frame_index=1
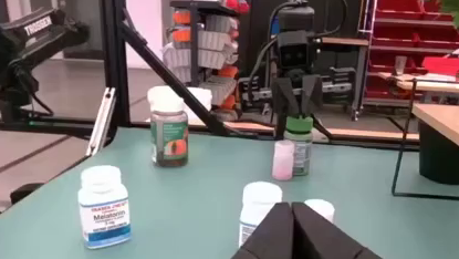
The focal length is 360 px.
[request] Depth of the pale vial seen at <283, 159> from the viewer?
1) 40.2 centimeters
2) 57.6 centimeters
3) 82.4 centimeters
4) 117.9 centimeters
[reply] 2
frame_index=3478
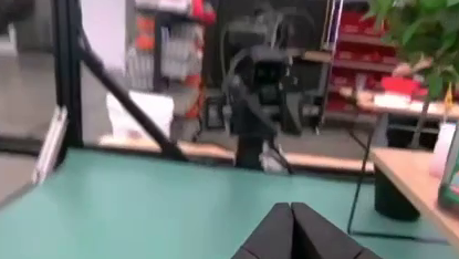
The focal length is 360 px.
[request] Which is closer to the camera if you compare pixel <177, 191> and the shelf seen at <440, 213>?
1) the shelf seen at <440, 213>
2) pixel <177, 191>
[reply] 1
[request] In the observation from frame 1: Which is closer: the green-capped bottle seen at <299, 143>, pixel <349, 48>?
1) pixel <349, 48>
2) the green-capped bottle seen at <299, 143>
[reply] 2
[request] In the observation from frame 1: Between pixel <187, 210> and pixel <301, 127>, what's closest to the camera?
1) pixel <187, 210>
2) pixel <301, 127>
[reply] 1
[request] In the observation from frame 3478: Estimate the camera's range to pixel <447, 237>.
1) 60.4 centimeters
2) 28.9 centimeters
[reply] 2
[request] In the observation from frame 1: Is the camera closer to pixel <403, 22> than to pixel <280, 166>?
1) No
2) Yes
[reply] 1
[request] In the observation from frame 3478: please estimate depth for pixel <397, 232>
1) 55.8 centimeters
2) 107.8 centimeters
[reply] 1
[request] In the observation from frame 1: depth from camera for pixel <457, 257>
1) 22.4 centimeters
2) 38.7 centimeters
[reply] 2
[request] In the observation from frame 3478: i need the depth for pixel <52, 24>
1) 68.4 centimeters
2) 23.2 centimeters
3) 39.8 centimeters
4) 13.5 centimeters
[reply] 1
